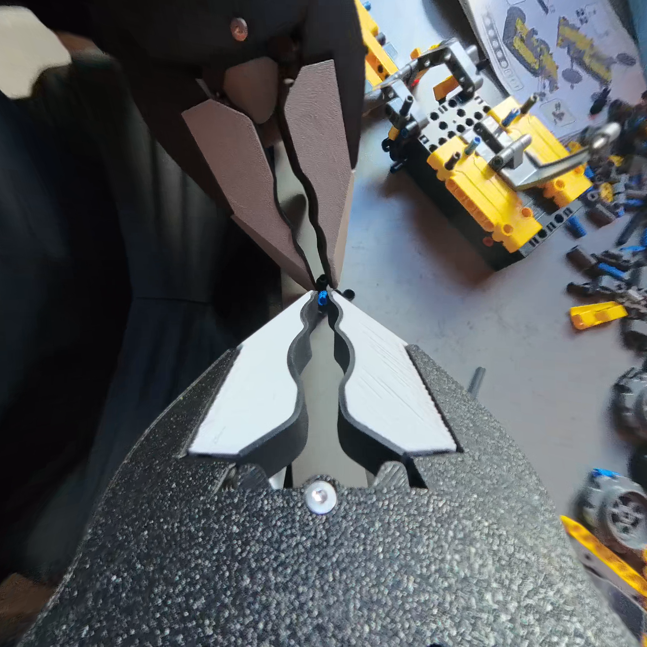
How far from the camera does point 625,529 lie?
0.153 m

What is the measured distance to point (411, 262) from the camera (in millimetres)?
180

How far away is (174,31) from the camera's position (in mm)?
93

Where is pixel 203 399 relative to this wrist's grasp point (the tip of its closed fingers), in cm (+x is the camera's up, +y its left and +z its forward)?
(-3.5, 3.3, -7.7)

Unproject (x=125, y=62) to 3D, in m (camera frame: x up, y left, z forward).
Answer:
(0.093, 0.071, 0.097)

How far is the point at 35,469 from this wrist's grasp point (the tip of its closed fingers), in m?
0.221

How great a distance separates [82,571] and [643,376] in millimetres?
271

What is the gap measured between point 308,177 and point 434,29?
0.205 meters

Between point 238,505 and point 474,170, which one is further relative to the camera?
point 474,170

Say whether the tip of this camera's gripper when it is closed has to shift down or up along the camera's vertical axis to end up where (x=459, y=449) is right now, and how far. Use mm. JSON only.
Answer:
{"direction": "down", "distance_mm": 44}

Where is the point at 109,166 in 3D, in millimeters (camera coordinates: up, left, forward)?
(130, 178, 225)

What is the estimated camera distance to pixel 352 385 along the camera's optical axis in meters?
0.081

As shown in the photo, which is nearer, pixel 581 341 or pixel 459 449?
pixel 459 449

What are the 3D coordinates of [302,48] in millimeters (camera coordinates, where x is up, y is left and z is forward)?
(106, 8, 105)

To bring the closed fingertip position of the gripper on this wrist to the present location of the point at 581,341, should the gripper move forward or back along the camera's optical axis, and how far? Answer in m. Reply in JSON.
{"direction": "forward", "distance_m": 0.027}

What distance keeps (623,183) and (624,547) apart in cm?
23.1

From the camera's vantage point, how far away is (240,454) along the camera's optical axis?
0.063 meters

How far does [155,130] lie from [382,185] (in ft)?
0.443

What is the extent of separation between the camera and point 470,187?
153 mm

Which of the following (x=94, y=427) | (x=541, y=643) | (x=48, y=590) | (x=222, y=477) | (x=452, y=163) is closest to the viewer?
(x=541, y=643)

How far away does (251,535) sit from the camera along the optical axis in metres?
0.046

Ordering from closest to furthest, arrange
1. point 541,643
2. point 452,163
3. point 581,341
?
1. point 541,643
2. point 452,163
3. point 581,341

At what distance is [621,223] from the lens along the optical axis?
196mm

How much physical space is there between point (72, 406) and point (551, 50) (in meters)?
0.439

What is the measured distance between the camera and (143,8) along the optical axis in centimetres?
8.9

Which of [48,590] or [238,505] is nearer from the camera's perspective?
[238,505]

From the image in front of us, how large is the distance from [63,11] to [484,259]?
32.7 centimetres
